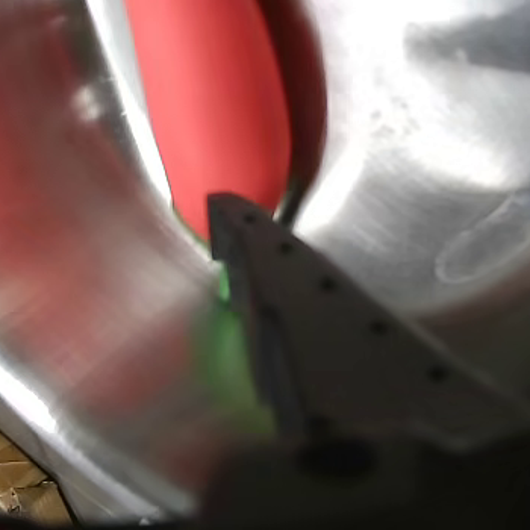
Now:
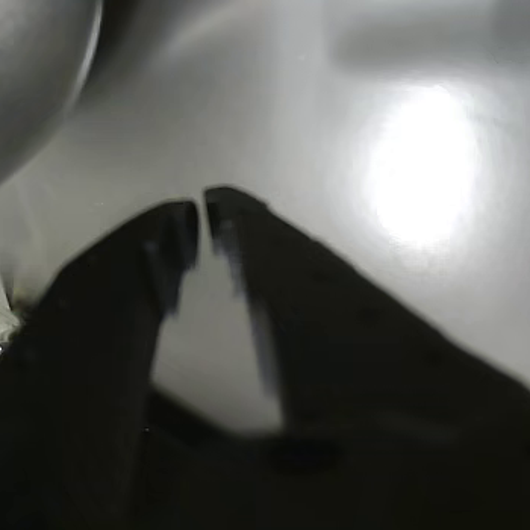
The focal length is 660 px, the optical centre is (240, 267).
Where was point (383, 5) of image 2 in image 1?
out of view
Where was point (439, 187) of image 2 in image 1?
out of view
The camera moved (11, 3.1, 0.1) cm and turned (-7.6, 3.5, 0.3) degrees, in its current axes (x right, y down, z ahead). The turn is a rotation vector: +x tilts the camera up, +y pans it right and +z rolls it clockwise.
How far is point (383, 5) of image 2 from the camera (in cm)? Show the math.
Match in image 1: out of view, so can't triangulate
Estimated depth ≈ 11.6 cm
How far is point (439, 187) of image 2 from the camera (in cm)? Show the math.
Match in image 1: out of view, so can't triangulate
Estimated depth ≈ 13.8 cm
